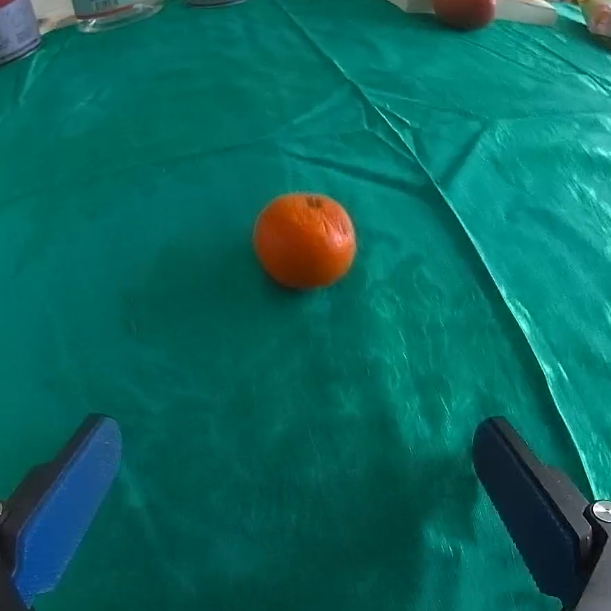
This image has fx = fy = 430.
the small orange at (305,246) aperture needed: 3.3 centimeters
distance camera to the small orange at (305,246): 13.2 centimeters
